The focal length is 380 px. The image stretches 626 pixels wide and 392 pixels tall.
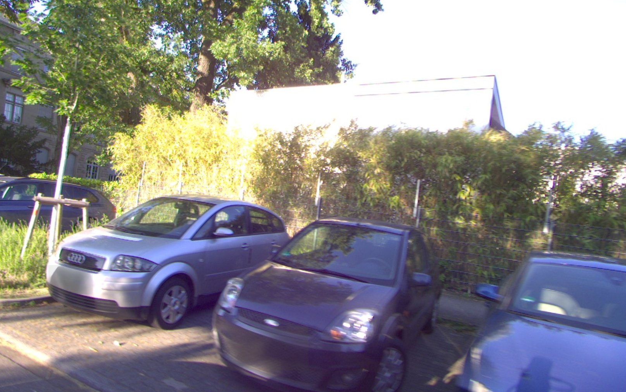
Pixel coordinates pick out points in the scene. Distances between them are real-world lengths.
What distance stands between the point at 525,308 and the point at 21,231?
8.44 metres

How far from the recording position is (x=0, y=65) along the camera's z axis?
5.77 metres

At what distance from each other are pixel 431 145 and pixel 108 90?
6830 millimetres

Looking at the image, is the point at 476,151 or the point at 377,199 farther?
the point at 377,199

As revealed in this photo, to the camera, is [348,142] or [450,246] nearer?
[450,246]

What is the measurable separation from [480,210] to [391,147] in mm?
2287

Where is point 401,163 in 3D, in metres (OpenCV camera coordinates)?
(2.01, -0.70, 8.77)

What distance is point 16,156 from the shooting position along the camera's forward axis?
31.5 meters

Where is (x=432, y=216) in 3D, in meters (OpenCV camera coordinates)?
(2.66, 0.46, 8.52)

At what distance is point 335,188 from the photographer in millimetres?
9749

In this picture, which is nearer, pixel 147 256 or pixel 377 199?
pixel 147 256

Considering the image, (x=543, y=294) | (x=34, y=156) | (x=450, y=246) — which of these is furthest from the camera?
(x=34, y=156)

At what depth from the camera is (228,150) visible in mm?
11133

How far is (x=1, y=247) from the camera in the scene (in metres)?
5.32

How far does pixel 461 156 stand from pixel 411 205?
1483 millimetres

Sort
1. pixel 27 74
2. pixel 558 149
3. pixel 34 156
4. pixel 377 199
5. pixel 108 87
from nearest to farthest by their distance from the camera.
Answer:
pixel 27 74 → pixel 108 87 → pixel 558 149 → pixel 377 199 → pixel 34 156

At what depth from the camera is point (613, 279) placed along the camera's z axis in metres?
3.01

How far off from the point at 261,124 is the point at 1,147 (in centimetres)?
3205

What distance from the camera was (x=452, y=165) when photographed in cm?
779

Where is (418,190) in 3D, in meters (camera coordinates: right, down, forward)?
(2.36, -0.10, 8.64)

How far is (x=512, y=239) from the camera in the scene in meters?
7.86

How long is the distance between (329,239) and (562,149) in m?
5.71

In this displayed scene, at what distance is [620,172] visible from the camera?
24.0ft
